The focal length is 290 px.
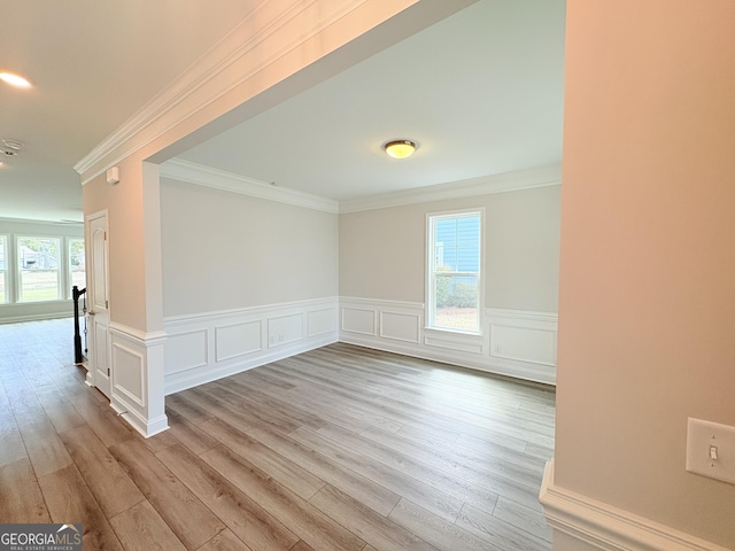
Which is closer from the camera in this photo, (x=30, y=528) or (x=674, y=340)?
(x=674, y=340)

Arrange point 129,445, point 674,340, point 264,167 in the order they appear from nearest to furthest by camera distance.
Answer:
point 674,340 < point 129,445 < point 264,167

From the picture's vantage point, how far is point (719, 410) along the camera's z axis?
0.55m

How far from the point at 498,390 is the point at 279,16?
383cm

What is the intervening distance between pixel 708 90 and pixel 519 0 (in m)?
1.18

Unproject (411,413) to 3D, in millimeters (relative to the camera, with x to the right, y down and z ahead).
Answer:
(442, 1384, 2926)

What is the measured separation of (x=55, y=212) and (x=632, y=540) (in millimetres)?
9890

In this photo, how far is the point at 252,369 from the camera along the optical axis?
13.6 ft

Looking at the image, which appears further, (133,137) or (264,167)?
(264,167)

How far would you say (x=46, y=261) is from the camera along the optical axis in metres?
8.00

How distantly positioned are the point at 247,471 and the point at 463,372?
9.59 feet

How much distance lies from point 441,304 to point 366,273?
144 cm

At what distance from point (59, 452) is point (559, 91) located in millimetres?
4549

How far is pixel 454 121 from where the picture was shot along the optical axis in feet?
7.87

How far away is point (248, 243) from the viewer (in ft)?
13.6

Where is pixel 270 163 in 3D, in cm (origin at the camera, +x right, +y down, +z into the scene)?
(-113, -130, 340)

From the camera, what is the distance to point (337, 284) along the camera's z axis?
5629 millimetres

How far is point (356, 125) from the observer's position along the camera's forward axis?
8.07ft

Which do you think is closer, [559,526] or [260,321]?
[559,526]

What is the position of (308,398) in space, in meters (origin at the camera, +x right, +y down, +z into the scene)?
(-0.66, 1.37, 3.24)

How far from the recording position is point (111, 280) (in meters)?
3.02

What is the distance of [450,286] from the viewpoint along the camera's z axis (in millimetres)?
4469

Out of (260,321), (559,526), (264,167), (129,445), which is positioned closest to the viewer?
(559,526)
